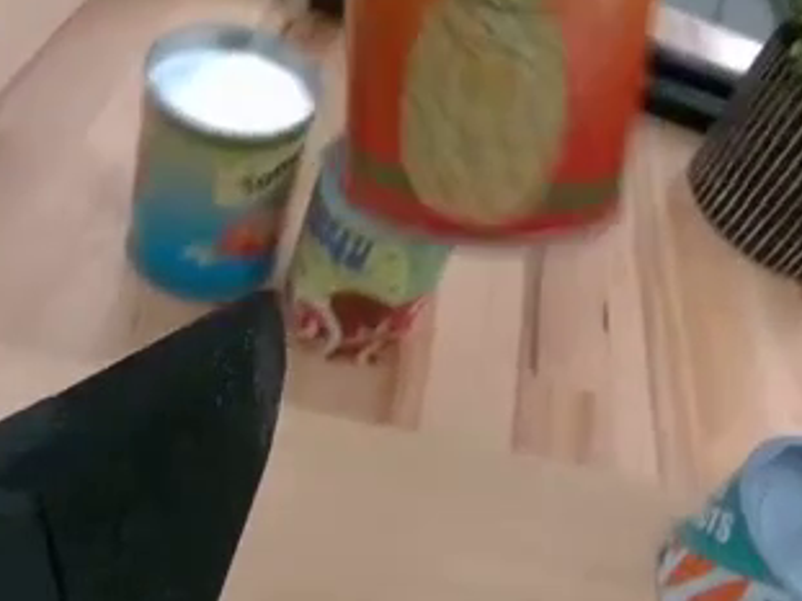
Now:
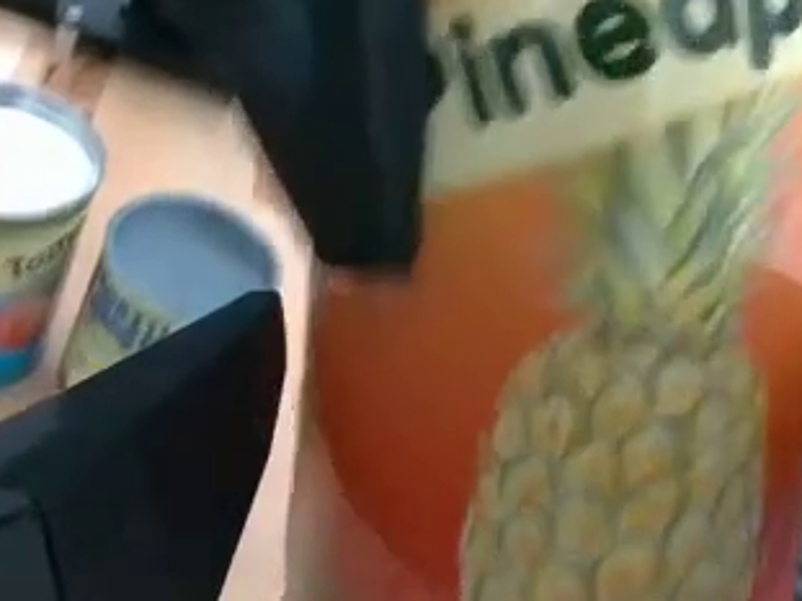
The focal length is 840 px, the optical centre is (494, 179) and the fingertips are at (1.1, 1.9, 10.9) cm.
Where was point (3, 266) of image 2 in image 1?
[240, 183]
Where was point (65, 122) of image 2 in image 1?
[287, 61]
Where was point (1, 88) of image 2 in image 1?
[239, 33]
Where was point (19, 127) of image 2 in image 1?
[253, 65]
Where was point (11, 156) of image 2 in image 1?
[244, 87]
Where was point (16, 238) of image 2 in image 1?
[250, 159]
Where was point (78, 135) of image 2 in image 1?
[298, 72]
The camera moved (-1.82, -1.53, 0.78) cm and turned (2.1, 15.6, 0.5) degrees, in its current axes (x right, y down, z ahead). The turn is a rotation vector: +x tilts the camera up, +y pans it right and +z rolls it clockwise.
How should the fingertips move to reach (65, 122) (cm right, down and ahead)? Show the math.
Same point in image 1: (287, 61)
Lens distortion: too large to triangulate
Estimated depth ≈ 30.0 cm
Right of the camera = (x − centre x) × depth / focal length = (65 − 494) × 30.0 / 840 = -15.3 cm
Down from the camera = (y − centre y) × depth / focal length = (122 − 179) × 30.0 / 840 = -2.0 cm
Offset = (right, down, depth) − fingertips = (-15.3, -2.0, 30.0) − (1.1, 1.9, 10.9) = (-16.4, -3.9, 19.1) cm
Is that point where the fingertips would close? no
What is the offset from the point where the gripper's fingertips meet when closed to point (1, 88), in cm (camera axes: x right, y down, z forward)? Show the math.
Same point in image 1: (239, 33)
Lens distortion: too large to triangulate
Estimated depth ≈ 29.5 cm
Right of the camera ≈ -17.5 cm
Down from the camera ≈ -3.2 cm
Offset = (right, down, depth) − fingertips = (-17.5, -3.2, 29.5) − (1.1, 1.9, 10.9) = (-18.6, -5.1, 18.6) cm
Is that point where the fingertips would close? no
